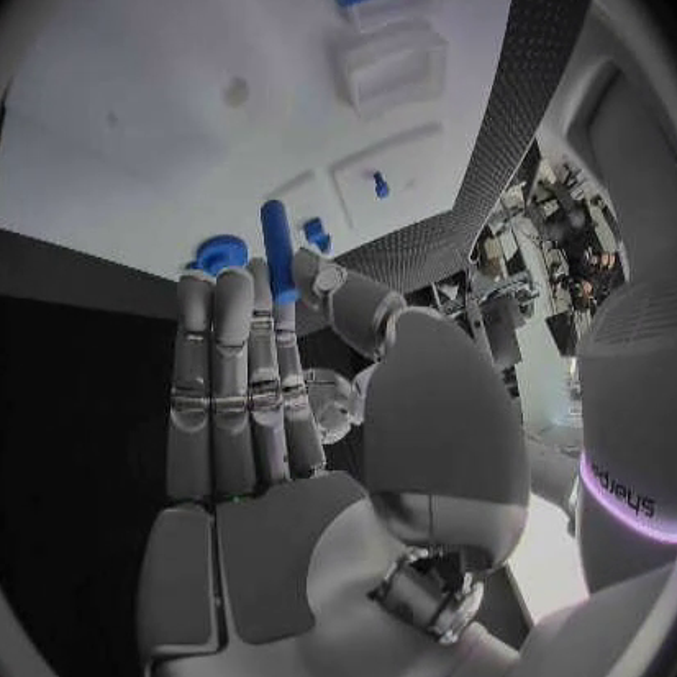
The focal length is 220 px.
how far behind pixel <402, 117>, depth-wise, is pixel <441, 227>? Reply in plain English.

Pixel <441, 227> is 21.4 centimeters farther back.

Seen from the camera, which is farther off, pixel <207, 261> or pixel <484, 218>? Reply in plain English.

Pixel <484, 218> is the more distant one.

What depth does the camera see pixel <320, 210> at? Reply in plain English.

The depth is 22.8 centimeters.

How far from the camera would you say pixel <477, 169> is? Reply in plain English.

It's roughly 22.8 centimeters from the lens.

Under 40 centimeters from the camera, pixel <399, 186>?

yes

Tell me the distance between pixel <484, 218> and pixel <207, 261>. Reply in plain English.

Best guess: 47.9 centimeters.

